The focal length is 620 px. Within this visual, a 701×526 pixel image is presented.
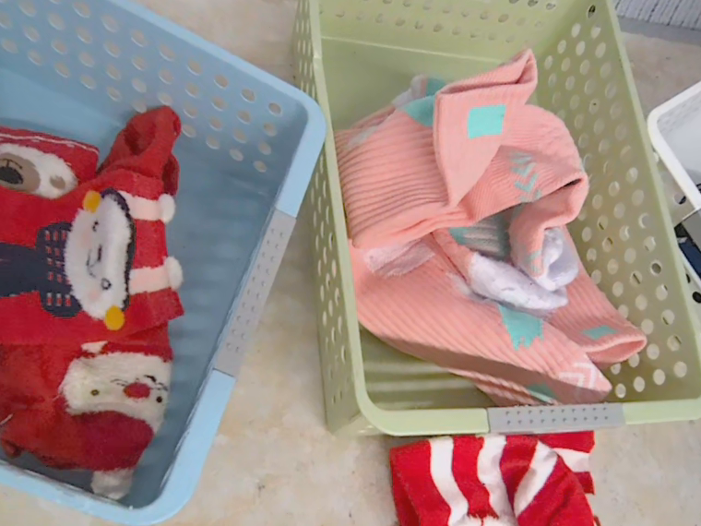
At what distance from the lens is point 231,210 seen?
377 millimetres

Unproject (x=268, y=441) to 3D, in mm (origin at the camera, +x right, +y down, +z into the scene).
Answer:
(-45, 93, 332)

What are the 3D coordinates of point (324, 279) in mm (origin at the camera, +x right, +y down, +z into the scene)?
(-14, 11, 343)

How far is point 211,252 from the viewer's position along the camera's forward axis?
0.362m

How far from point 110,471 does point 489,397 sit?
224 mm

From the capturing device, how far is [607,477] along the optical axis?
0.386m

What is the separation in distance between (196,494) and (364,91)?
0.892 feet

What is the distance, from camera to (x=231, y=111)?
13.52 inches

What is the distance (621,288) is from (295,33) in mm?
260

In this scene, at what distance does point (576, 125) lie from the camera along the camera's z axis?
0.445 m

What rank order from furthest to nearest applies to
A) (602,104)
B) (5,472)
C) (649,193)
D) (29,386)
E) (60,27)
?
(602,104) > (649,193) > (60,27) > (29,386) > (5,472)

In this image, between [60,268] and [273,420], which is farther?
[273,420]

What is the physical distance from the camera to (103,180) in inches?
12.34

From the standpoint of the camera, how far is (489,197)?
35.5 centimetres

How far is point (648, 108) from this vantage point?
0.534 meters

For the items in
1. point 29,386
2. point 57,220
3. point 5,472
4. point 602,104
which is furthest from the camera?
point 602,104

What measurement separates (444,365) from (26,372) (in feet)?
0.741

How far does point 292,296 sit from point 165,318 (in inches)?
3.36

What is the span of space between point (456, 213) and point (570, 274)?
0.254 feet

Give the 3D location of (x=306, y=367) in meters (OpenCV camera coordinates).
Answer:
(-0.025, 0.059, 0.354)

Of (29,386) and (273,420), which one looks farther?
(273,420)

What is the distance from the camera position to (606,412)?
307 millimetres

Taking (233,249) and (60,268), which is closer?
(60,268)
